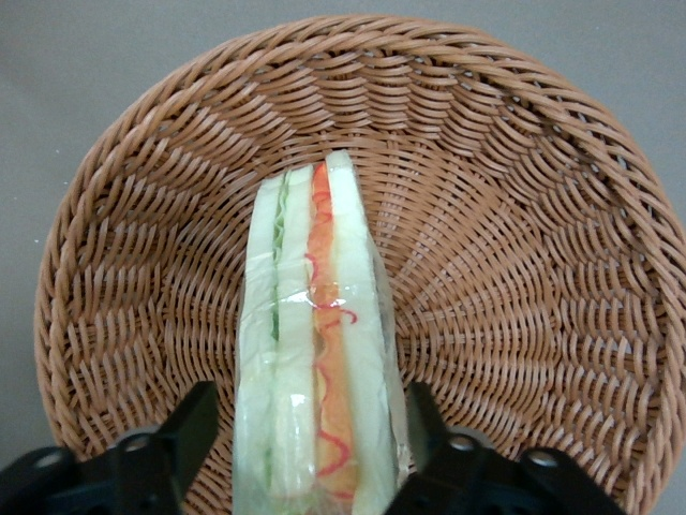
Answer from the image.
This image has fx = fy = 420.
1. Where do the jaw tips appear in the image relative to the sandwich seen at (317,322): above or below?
below
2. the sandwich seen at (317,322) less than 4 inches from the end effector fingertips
yes
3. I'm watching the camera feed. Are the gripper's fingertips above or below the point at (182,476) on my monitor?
above
